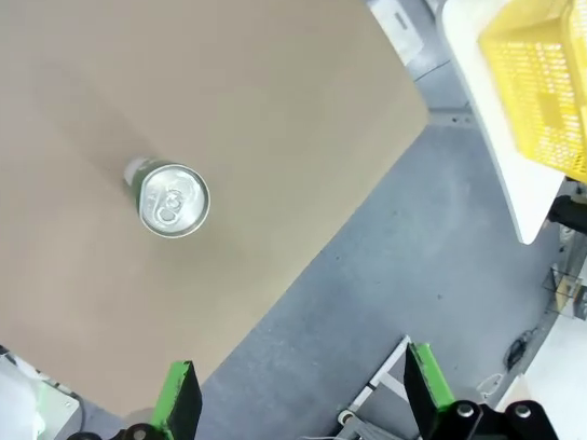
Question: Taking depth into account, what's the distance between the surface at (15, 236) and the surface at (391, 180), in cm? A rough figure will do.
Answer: 162

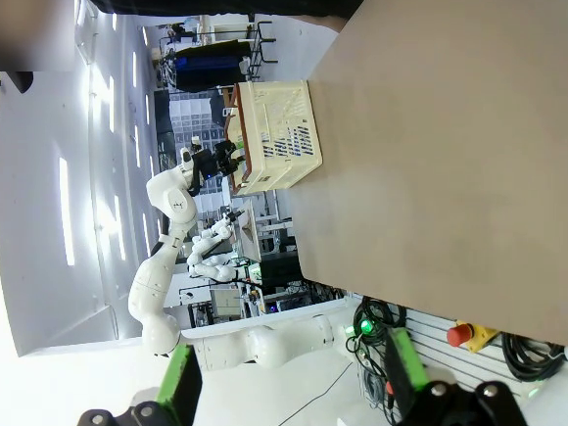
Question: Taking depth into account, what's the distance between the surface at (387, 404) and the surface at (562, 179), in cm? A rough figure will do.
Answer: 97

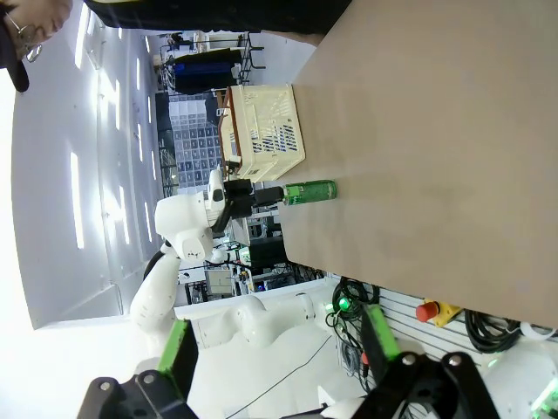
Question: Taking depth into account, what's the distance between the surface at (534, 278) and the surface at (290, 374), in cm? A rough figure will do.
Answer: 152

